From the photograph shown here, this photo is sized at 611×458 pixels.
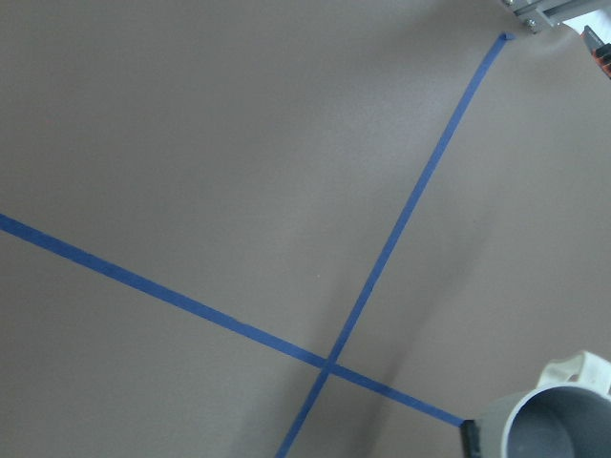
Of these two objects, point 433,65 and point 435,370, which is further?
point 435,370

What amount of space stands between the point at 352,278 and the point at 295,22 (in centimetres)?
21.9

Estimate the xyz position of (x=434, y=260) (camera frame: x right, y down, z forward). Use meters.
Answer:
(0.124, 0.028, 0.429)

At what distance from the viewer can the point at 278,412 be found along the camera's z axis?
15.41 inches

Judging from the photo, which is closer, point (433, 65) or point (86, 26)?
point (86, 26)

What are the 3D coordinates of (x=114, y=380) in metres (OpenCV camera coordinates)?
(-0.147, 0.114, 0.340)

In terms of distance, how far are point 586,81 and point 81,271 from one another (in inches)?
20.26

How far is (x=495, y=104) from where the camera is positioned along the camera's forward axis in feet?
1.406

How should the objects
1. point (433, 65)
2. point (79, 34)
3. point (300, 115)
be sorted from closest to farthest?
point (79, 34) → point (300, 115) → point (433, 65)

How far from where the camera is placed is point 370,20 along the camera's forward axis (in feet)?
1.223

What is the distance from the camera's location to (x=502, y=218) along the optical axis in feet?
1.478

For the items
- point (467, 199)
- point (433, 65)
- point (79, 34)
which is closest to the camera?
point (79, 34)

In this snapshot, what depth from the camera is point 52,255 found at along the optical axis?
31.4 cm

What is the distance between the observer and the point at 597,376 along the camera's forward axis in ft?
0.894

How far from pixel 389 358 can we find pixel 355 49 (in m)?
0.282

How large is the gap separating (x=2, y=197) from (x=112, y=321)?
0.374 ft

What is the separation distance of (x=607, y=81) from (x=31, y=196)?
0.558 meters

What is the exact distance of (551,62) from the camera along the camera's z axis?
0.444 metres

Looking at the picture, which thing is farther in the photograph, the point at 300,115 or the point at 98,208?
the point at 300,115

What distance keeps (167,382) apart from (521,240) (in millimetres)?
370

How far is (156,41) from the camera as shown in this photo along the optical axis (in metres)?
0.319

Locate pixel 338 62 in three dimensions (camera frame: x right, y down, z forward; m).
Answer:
(0.027, -0.140, 0.368)

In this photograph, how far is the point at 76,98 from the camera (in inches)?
12.07
